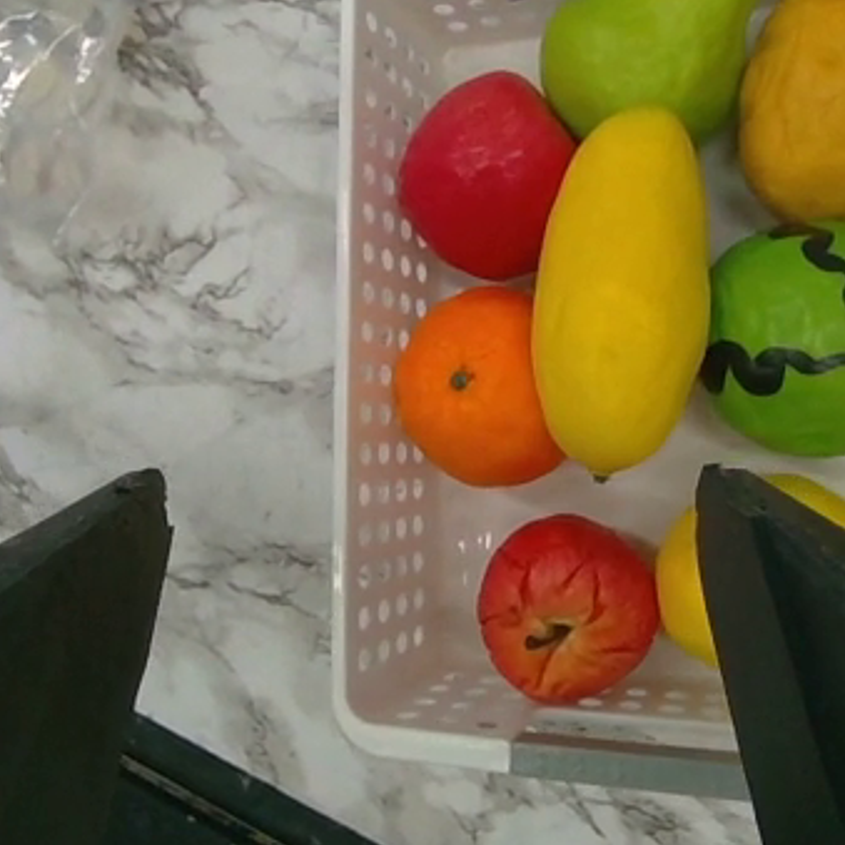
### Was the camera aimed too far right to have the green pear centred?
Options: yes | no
no

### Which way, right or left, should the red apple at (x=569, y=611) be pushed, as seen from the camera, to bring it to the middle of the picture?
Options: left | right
left

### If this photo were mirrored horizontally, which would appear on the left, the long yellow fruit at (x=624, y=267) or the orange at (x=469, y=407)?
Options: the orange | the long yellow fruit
the long yellow fruit

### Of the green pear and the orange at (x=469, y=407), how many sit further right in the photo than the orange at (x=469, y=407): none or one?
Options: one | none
one

